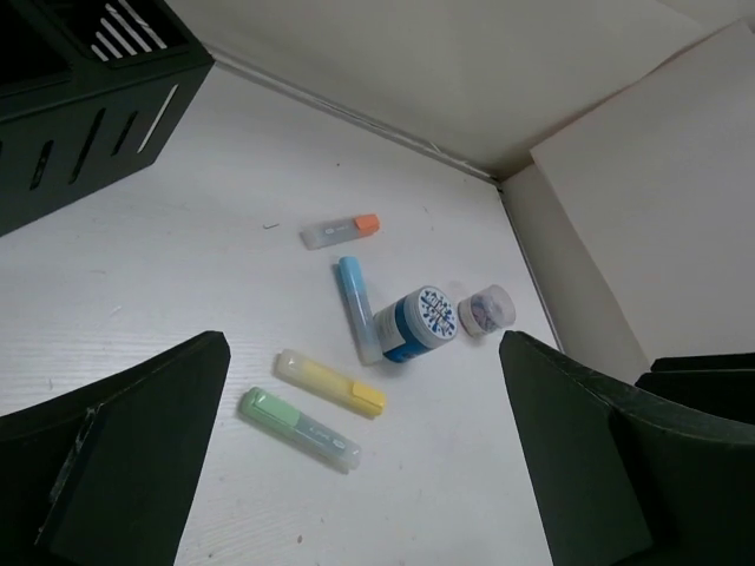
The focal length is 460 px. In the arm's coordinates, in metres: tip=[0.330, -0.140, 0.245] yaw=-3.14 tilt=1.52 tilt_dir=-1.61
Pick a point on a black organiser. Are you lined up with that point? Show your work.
Black organiser: pixel (100, 77)
Spot straight below the gripper: (133, 477)
Gap right in the picture ~ -0.109 m
Gap up in the picture ~ 0.170 m
Picture right, in the arm's axes = (cos(yaw), sin(yaw)) = (cos(-3.14), sin(-3.14)) = (-1.000, -0.002)
Picture up, in the arm's axes = (-sin(yaw), cos(yaw)) = (0.002, -1.000)
Move = gap right * picture right + gap up * picture up = -0.109 * (-1.000, -0.002) + 0.170 * (0.002, -1.000) = (0.109, -0.170) m
Goal = tip + move = (0.330, -0.140) + (0.109, -0.170) = (0.439, -0.310) m
Length of the move = sqrt(0.109**2 + (-0.170)**2) = 0.202 m
Lined up (within 0.02 m)? 0.202 >= 0.02, so no
